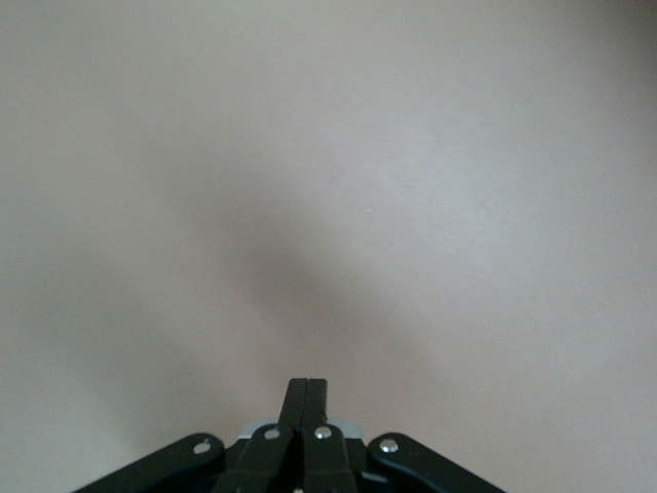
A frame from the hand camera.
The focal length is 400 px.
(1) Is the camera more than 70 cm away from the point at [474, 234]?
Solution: No.
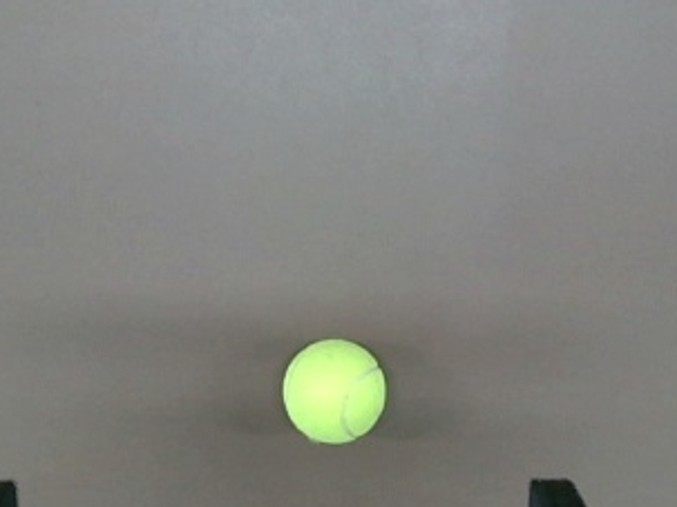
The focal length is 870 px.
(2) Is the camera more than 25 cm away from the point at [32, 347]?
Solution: Yes.
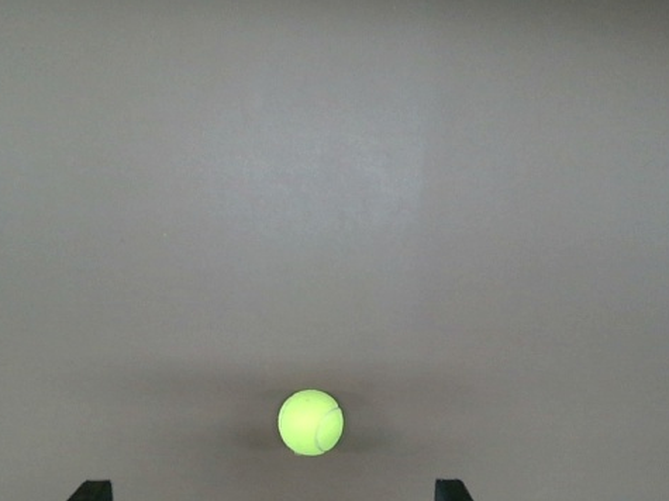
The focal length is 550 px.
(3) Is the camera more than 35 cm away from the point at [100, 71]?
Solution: Yes.
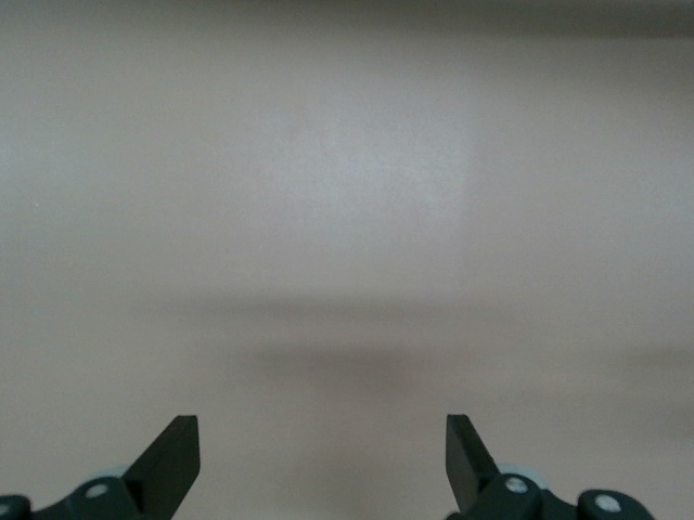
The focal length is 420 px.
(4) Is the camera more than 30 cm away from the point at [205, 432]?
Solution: Yes.
